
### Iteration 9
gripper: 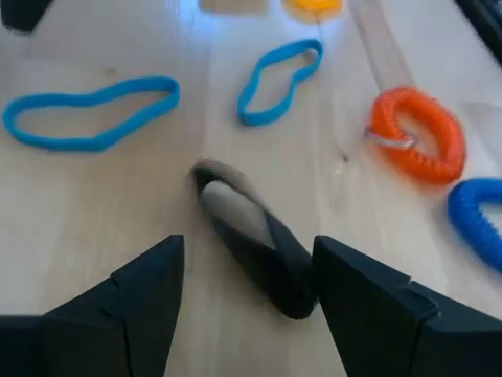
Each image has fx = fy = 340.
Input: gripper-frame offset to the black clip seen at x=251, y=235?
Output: right by 0.001 metres / up by 0.006 metres / back by 0.002 metres

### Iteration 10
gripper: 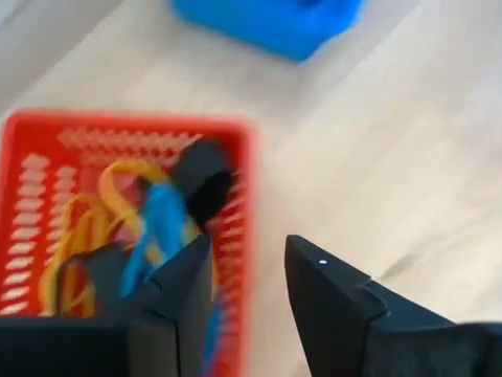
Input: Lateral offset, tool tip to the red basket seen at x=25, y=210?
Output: left by 0.102 metres
